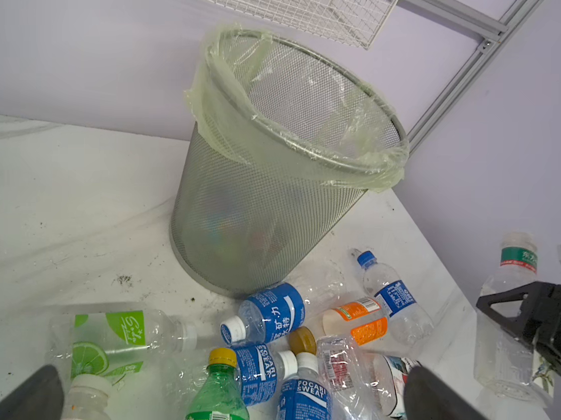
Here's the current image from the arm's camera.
**What direction should the gripper shift laterally to get farther from the light blue label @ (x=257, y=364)?**
Left.

**Measured directly from the gripper's fingertips, is the yellow cap @ (x=223, y=356) at most 540 millimetres away?**
Yes.

